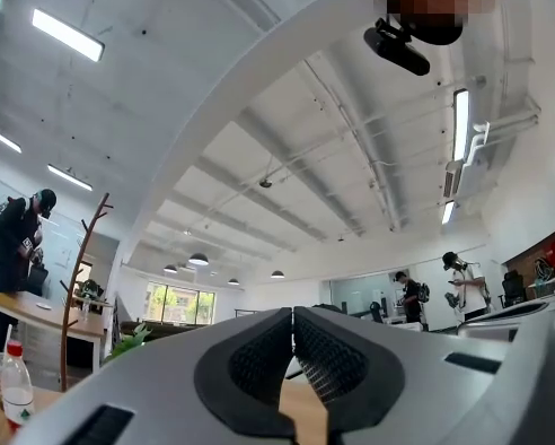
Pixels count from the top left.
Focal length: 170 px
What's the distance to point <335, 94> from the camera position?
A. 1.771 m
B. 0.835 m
A

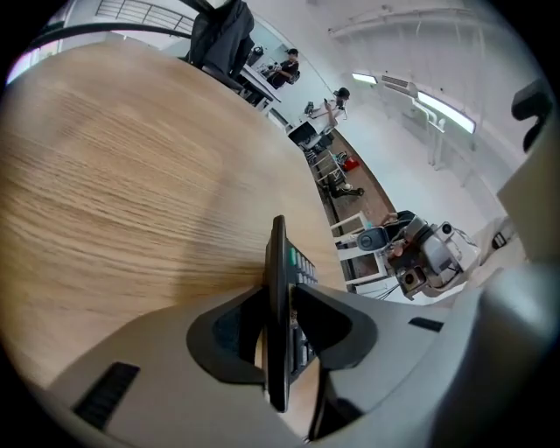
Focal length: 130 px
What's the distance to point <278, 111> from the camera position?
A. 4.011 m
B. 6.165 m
A

